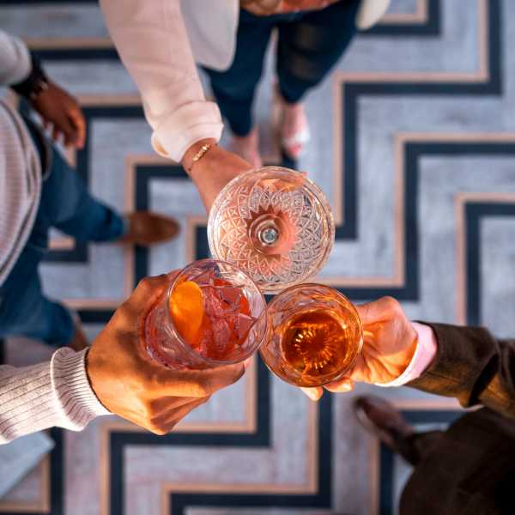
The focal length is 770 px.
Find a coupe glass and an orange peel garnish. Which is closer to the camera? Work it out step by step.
Coupe glass: pixel (272, 227), depth: about 63.2 cm
Orange peel garnish: pixel (187, 311), depth: about 56.6 cm
Depths: 56.6 < 63.2
Answer: orange peel garnish
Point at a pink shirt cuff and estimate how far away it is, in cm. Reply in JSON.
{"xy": [418, 356], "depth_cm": 66.8}
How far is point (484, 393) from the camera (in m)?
0.69
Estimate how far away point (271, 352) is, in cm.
62.3
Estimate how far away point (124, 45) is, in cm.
63.8
